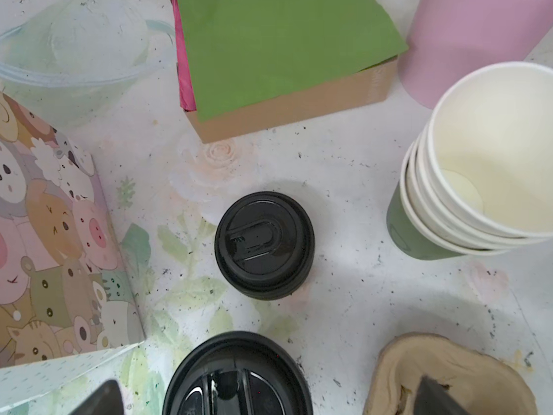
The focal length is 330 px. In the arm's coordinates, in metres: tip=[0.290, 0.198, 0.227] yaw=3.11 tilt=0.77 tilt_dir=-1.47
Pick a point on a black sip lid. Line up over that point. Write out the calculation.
Black sip lid: pixel (265, 228)
Where the gripper would land: (288, 355)
Offset right in the image ≈ -0.022 m
Offset up in the image ≈ 0.087 m
Image right, in the arm's axes = (cos(yaw), sin(yaw)) = (cos(3.11), sin(3.11)) = (-1.000, 0.032)
Image up, in the arm's axes = (-sin(yaw), cos(yaw)) = (-0.032, -1.000)
Move = offset right × image right + offset up × image up = -0.022 × (-1.000, 0.032) + 0.087 × (-0.032, -1.000) = (0.019, -0.088) m
New position = tip + move = (0.290, 0.198) + (0.019, -0.088) = (0.309, 0.110) m
Distance to move = √(0.019² + (-0.088)²) = 0.090 m
Lined up to begin with (within 0.02 m)? 0.090 ≥ 0.02, so no
